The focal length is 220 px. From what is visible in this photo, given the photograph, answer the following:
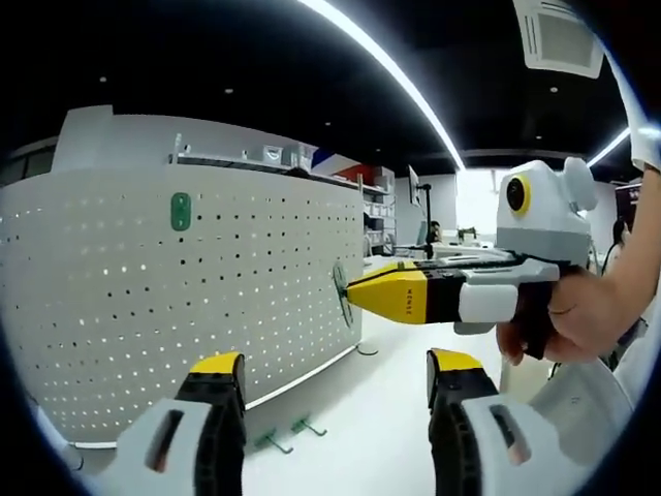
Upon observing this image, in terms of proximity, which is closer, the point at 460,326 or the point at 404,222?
the point at 460,326

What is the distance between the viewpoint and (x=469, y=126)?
2963 millimetres

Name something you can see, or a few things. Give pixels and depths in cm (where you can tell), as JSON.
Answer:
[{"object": "white pegboard", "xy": [155, 300], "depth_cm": 18.5}, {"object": "white table", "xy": [362, 413], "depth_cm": 28.3}, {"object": "green hook plate", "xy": [340, 291]}]

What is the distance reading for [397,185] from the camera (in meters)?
5.448

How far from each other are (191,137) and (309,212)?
2782 mm

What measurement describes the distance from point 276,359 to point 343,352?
195mm

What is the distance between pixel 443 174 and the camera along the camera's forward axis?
16.529ft

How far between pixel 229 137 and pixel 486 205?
5.774m

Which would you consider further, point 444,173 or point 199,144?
point 444,173

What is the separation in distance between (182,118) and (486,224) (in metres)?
6.489

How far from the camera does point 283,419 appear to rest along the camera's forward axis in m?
0.266

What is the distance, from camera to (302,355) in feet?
1.218

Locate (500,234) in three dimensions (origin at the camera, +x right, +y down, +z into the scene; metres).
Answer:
(0.133, -0.015, 0.137)

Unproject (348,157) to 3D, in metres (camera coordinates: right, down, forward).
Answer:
(0.313, -2.067, 4.421)

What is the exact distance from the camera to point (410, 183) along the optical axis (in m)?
1.887

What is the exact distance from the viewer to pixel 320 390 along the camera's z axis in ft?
1.140

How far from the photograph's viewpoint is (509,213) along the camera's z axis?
11.9 cm

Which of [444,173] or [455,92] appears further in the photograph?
[444,173]
